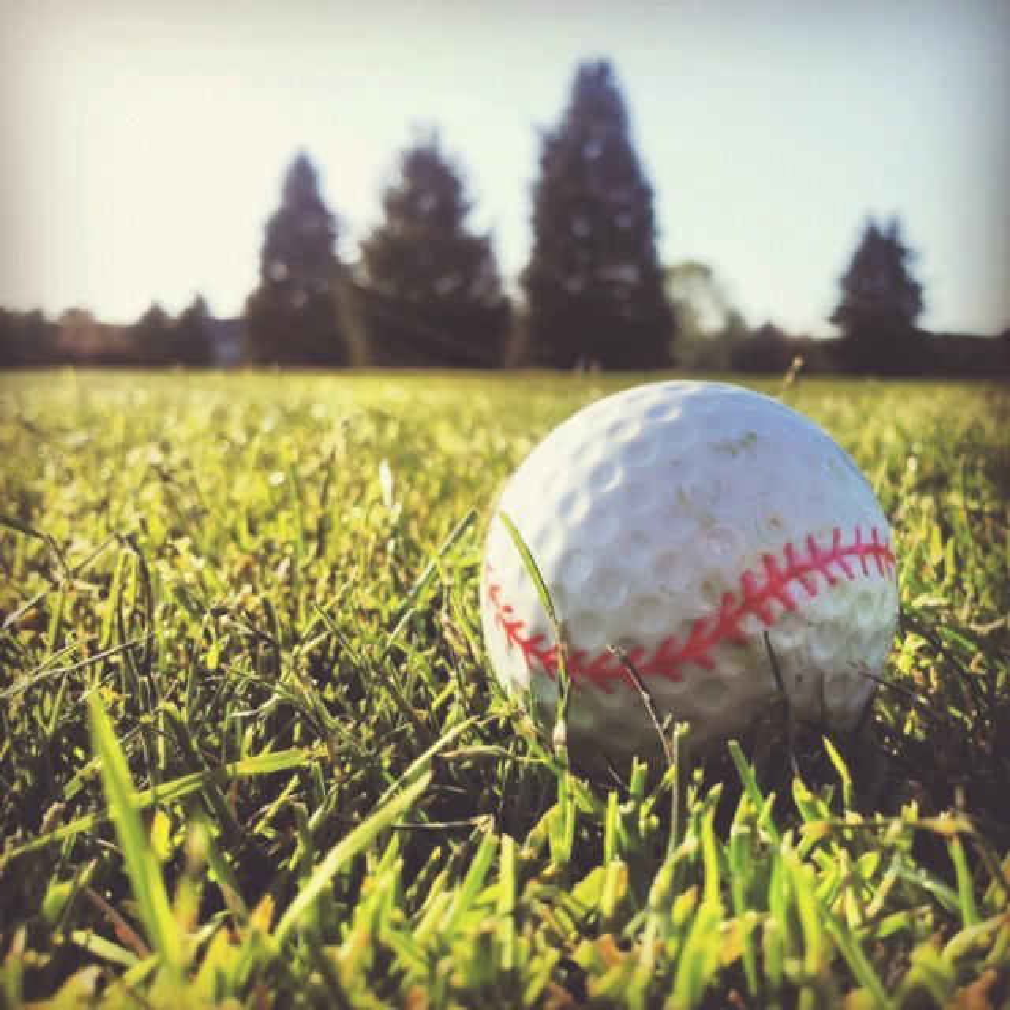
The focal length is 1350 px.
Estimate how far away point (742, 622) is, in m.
0.135
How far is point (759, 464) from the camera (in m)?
0.142
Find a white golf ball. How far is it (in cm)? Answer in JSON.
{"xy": [692, 568], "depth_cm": 13.6}
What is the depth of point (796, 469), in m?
0.143
